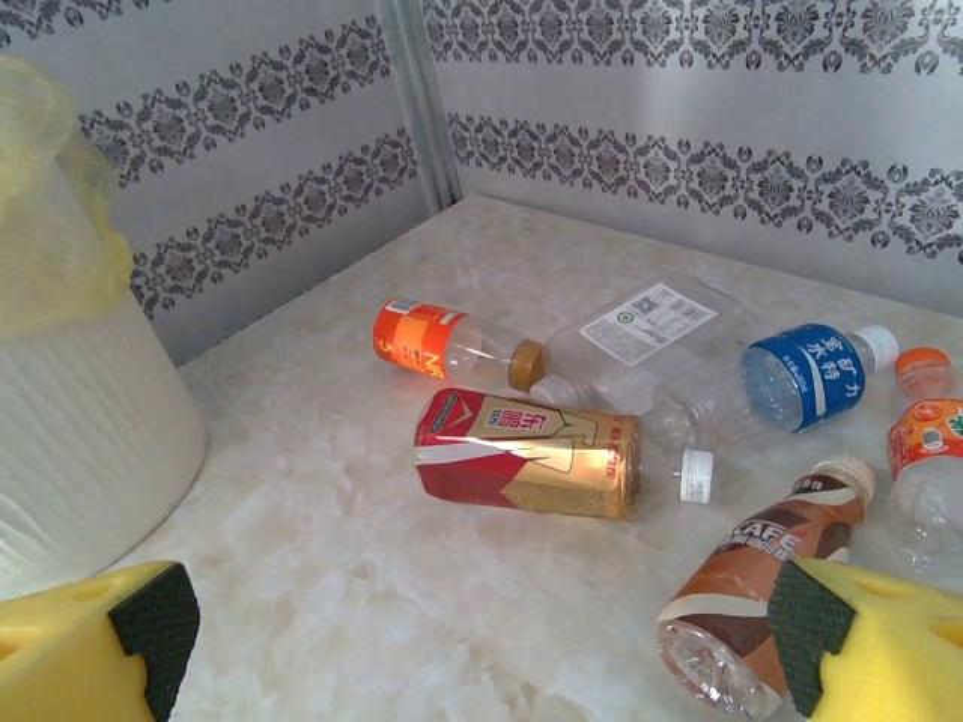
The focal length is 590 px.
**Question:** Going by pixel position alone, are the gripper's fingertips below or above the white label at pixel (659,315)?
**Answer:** below

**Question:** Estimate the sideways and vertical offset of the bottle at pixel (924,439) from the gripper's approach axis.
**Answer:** right by 237 mm / down by 99 mm

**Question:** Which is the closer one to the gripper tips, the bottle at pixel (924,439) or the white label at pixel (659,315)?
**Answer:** the bottle

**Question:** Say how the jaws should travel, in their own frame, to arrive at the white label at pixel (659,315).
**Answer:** right by 135 mm / down by 86 mm / forward by 348 mm

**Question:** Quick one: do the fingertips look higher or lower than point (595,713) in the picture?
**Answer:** higher

